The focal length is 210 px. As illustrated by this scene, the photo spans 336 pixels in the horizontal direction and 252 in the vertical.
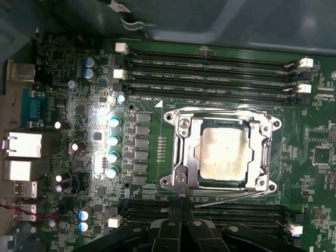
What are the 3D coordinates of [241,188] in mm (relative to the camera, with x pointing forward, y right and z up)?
(178, 63, -51)

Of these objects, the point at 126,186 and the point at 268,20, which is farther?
the point at 126,186

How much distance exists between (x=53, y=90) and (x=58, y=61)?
0.97 inches

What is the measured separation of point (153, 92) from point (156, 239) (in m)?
0.115

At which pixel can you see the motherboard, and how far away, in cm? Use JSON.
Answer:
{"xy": [63, 94], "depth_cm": 17.4}

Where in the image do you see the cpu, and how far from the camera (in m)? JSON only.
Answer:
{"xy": [223, 153], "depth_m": 0.174}

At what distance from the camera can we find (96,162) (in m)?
0.176

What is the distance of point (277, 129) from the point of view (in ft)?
0.603

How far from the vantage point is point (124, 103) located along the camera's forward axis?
17.6cm

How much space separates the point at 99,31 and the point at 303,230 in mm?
247

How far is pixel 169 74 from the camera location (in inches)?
6.95

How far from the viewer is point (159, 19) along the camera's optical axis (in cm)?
14.9

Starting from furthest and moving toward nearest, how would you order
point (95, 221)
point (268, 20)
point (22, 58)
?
point (95, 221) → point (22, 58) → point (268, 20)

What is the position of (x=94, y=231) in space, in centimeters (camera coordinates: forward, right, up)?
(17.7, -6.3, -8.9)

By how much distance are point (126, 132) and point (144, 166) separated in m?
0.033

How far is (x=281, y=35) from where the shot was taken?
6.11 inches

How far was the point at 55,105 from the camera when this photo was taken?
0.173 metres

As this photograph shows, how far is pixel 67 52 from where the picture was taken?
0.173m

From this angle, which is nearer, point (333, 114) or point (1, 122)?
point (1, 122)
